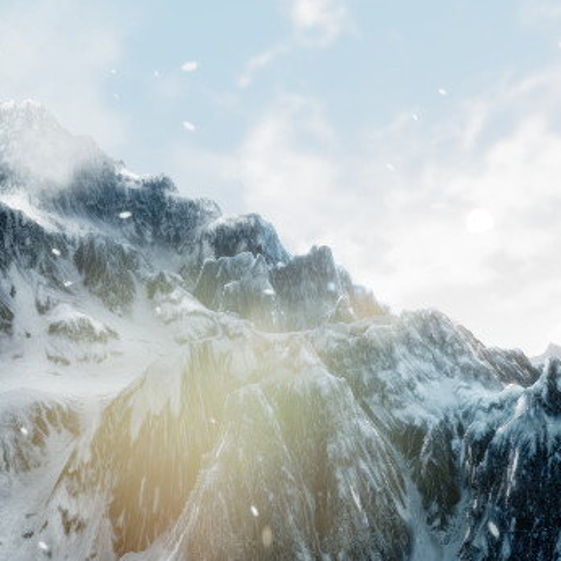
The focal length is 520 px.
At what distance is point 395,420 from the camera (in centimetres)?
723

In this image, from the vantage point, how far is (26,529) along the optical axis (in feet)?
23.2

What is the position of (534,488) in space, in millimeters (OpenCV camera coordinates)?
(2584, 2128, 4871)

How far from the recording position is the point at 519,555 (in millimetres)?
4576

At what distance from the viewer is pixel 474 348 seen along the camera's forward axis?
949 cm

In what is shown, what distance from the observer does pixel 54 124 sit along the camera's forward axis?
121ft

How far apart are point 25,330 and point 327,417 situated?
13.9 metres

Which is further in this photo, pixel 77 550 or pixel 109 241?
pixel 109 241

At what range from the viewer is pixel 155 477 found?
690 cm

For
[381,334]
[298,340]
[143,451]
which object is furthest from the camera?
[381,334]

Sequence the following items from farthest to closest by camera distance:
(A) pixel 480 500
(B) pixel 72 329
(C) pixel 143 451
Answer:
(B) pixel 72 329
(C) pixel 143 451
(A) pixel 480 500

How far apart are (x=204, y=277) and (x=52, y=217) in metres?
8.44

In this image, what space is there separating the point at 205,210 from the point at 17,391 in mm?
26047

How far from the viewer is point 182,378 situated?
24.8 ft

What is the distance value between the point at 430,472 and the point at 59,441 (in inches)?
269

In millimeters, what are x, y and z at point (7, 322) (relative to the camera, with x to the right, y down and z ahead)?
(-8463, 1460, 17300)

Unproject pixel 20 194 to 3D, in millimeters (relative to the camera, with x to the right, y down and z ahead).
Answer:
(-13798, -4392, 30301)

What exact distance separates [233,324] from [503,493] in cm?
1759

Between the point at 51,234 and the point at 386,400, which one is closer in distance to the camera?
the point at 386,400

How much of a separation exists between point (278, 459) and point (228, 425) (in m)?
0.92

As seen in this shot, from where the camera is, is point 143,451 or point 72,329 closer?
point 143,451

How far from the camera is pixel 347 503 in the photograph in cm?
572

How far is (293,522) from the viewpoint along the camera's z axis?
572 cm
